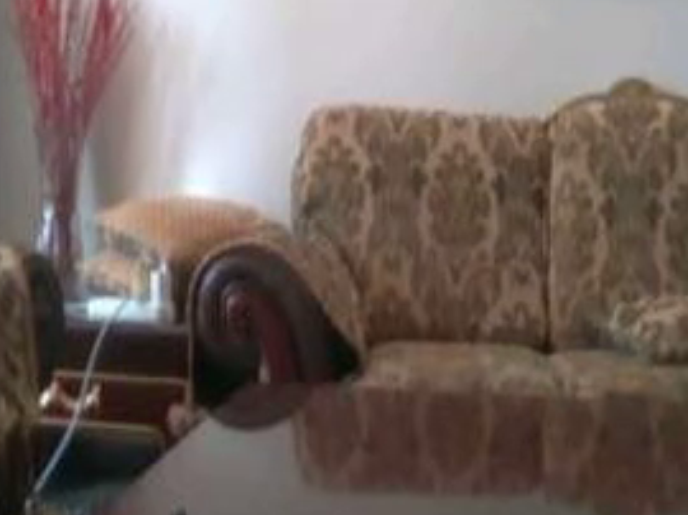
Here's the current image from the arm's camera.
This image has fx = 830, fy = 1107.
**Report the depth value at the point at (597, 177). Measure in feet. Reply in plain English.**
The photo places the point at (597, 177) at a depth of 7.8 feet.

**Along the viewing direction, how far away is the point at (133, 289)? Measure in feet. Reply in plain English.**
Relative to the camera, the point at (133, 289) sits at a depth of 7.4 feet.

**Guess how far the point at (393, 31) is from the lens. Measure in feet. Reply in plain English.**
Looking through the camera, the point at (393, 31) is about 8.9 feet away.

**From the camera's viewpoint, is the point at (1, 348) closer in than the point at (635, 159)?**
Yes

**The point at (643, 368) is how far from the camera? Measure in feet. Reply in plain English.**
The photo places the point at (643, 368) at a depth of 6.1 feet.

